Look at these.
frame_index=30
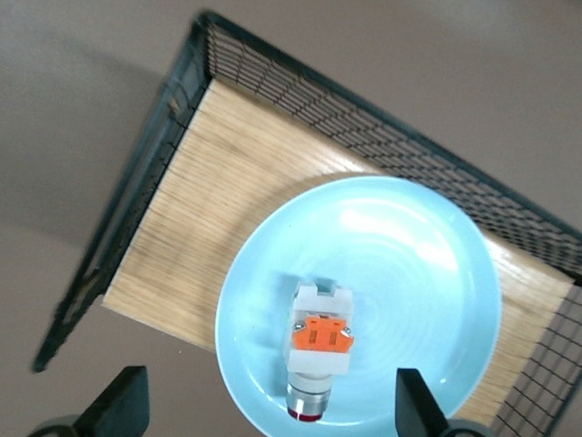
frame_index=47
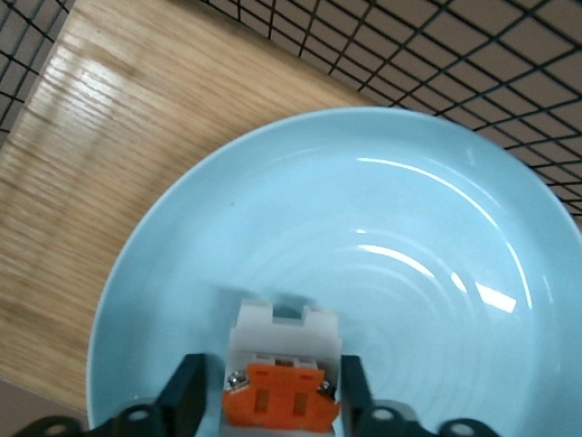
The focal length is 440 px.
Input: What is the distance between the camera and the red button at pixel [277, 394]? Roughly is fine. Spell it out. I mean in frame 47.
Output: Thirteen centimetres.
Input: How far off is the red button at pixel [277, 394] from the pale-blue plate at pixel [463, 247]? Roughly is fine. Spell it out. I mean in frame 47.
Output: Nine centimetres.
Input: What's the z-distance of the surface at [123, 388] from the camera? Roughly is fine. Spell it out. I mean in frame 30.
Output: Thirteen centimetres.
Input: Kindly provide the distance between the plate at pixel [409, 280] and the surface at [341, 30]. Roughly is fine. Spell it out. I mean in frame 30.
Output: Twenty-six centimetres.
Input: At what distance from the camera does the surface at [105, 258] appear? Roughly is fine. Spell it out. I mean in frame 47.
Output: Sixteen centimetres.
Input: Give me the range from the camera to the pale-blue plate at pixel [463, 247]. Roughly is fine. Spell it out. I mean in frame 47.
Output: Sixteen centimetres.
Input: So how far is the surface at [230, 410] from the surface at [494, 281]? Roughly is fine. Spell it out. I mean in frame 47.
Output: Eleven centimetres.
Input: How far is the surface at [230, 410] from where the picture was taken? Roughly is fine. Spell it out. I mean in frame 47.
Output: Thirteen centimetres.
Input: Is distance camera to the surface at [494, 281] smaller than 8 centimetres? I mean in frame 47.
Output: No.
